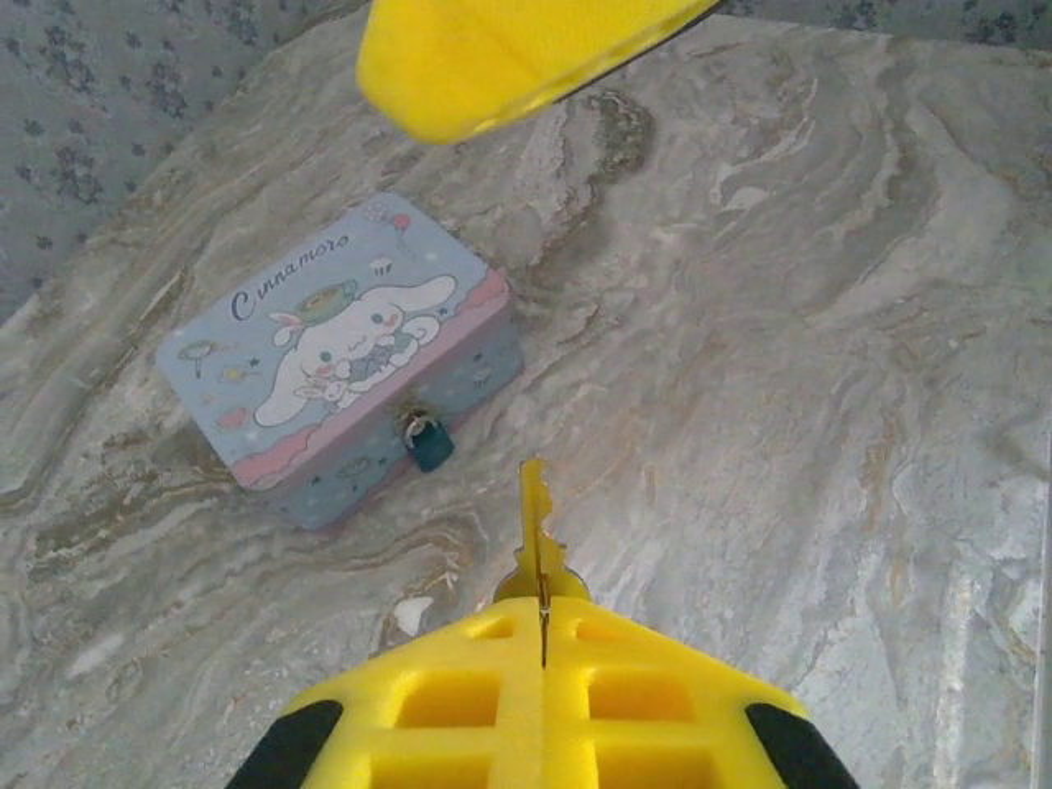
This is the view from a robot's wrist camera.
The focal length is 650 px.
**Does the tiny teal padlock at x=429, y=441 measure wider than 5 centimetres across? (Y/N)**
N

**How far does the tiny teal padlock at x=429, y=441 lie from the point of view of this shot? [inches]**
15 inches

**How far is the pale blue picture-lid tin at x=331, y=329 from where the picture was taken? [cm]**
36 centimetres

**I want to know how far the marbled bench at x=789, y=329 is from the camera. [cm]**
41 centimetres

